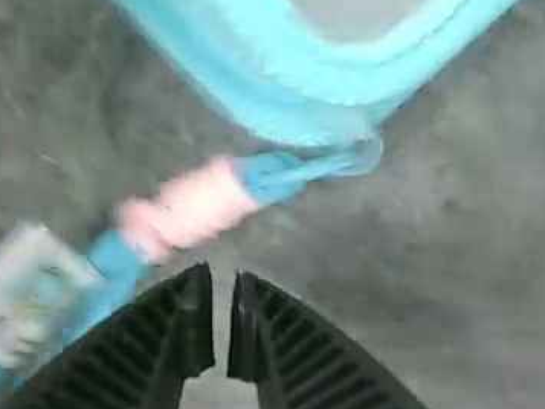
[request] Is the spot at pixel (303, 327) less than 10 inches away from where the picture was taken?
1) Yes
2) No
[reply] 1) Yes
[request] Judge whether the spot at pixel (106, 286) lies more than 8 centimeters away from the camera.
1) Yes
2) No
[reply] 1) Yes
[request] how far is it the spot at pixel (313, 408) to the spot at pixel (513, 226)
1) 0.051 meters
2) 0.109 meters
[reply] 2) 0.109 meters
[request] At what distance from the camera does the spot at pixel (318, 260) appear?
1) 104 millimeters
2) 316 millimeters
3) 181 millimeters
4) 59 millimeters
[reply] 3) 181 millimeters
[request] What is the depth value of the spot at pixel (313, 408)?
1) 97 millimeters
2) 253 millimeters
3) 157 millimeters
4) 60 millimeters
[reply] 1) 97 millimeters
